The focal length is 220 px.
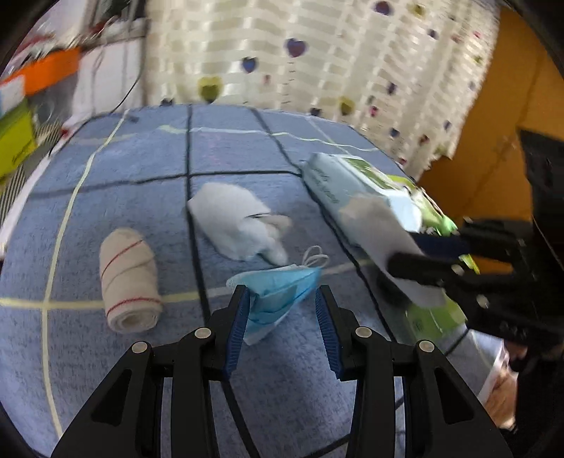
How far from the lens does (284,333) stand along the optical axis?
164 mm

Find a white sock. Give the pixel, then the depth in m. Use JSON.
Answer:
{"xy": [236, 222], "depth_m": 0.164}

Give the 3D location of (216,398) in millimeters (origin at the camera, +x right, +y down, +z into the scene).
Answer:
(-45, 113, 116)

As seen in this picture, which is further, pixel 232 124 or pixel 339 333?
pixel 232 124

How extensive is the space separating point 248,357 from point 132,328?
0.292 ft

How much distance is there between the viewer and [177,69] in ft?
1.19

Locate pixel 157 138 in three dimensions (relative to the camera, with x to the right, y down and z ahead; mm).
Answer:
(-206, -163, 295)

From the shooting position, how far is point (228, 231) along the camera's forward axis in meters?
0.17

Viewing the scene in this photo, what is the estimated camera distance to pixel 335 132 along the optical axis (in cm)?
53.8

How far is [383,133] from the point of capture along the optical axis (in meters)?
0.85

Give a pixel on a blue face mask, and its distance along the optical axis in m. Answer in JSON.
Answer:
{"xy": [278, 292], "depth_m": 0.131}

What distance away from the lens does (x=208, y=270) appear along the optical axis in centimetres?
18.2

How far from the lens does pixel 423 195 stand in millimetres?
323

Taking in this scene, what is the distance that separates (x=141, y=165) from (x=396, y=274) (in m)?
0.32

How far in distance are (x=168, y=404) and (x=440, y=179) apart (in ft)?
4.19

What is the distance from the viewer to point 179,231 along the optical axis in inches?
7.79

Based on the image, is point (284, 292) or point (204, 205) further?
point (204, 205)

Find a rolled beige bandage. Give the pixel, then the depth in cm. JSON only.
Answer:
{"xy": [128, 282], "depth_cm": 11.4}

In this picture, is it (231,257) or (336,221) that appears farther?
(336,221)

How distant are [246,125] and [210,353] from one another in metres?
0.44
